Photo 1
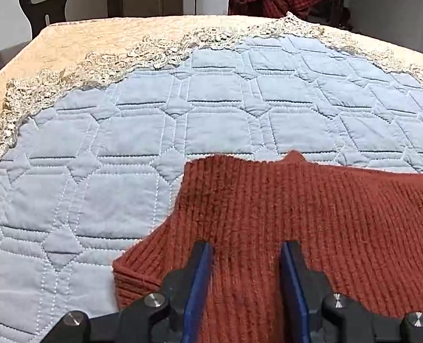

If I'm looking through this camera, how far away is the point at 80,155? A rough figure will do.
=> Around 181 mm.
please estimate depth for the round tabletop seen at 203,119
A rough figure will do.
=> It's roughly 204 mm from the lens.
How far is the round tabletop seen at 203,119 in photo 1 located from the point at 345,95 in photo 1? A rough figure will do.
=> I get 140 mm.
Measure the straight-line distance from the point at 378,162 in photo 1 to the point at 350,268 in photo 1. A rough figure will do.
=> Somewhere around 101 mm.
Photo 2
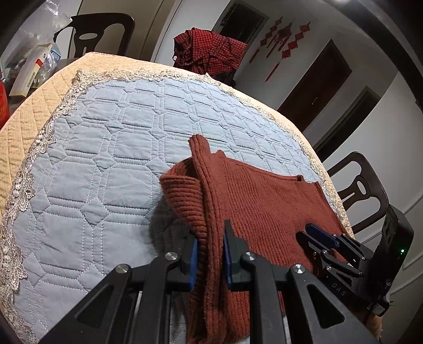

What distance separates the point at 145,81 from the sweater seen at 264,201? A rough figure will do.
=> That's roughly 338 mm.
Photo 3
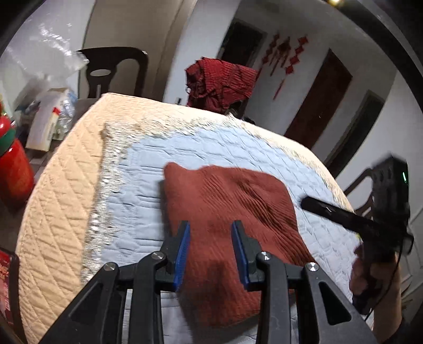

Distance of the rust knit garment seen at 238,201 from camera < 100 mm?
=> No.
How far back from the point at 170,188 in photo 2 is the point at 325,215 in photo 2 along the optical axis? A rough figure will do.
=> Roughly 136 mm farther from the camera.
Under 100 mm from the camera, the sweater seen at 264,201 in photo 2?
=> No.
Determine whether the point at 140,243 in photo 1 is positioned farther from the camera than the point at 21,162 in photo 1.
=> No.
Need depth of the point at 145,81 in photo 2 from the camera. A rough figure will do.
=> It's 289 mm away.
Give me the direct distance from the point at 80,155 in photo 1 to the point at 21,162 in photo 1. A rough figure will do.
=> They're about 55 mm apart.
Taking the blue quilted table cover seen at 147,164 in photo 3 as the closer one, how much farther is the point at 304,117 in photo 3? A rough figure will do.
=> Roughly 1932 mm farther from the camera.
